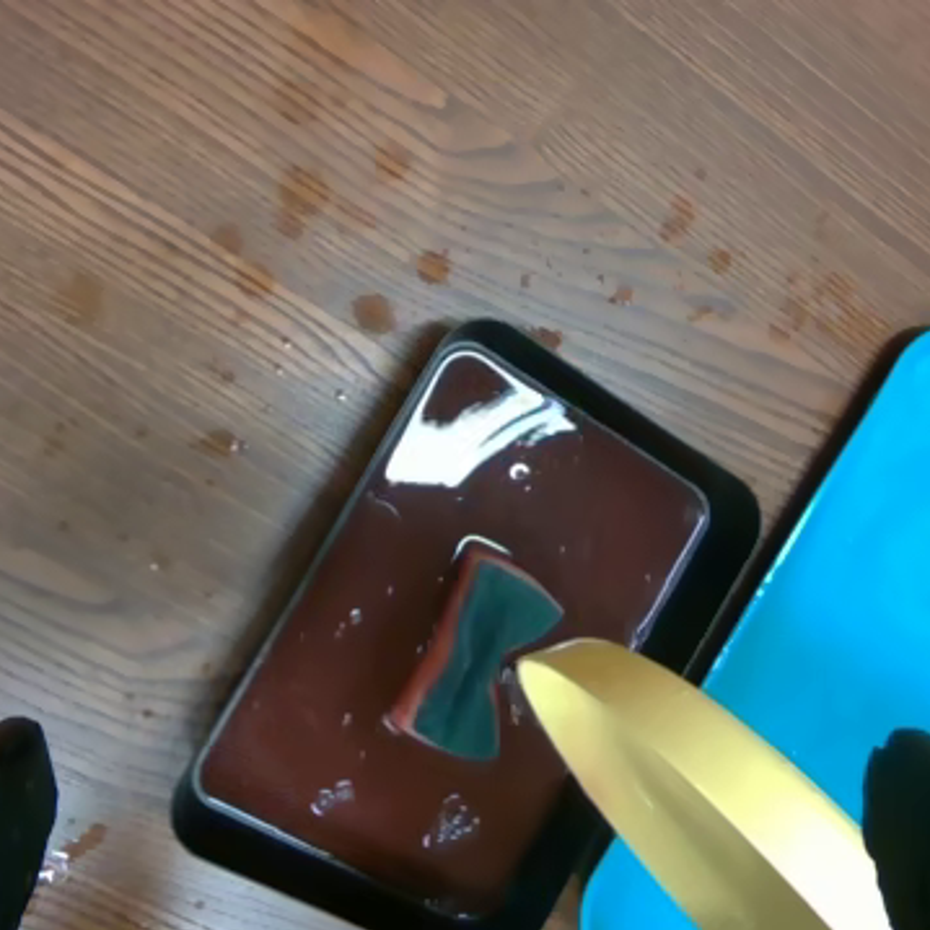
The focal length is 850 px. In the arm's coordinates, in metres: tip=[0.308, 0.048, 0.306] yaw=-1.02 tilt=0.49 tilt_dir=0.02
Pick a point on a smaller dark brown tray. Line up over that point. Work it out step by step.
Smaller dark brown tray: at (384, 584)
Going straight down, the gripper lands at: (286, 509)
Gap right in the picture ≈ 0.047 m
Gap up in the picture ≈ -0.037 m
Picture right, in the arm's axes = (cos(yaw), sin(yaw)) = (cos(-1.02), sin(-1.02)) = (0.523, -0.852)
Picture up, in the arm's axes = (-sin(yaw), cos(yaw)) = (0.852, 0.523)
Move = gap right × picture right + gap up × picture up = 0.047 × (0.523, -0.852) + (-0.037) × (0.852, 0.523) = (-0.007, -0.059) m
Target = tip + move = (0.308, 0.048) + (-0.007, -0.059) = (0.301, -0.011) m
Length of the move = √((-0.007)² + (-0.059)²) = 0.059 m
Lined up already (within 0.02 m)? 0.059 ≥ 0.02, so no
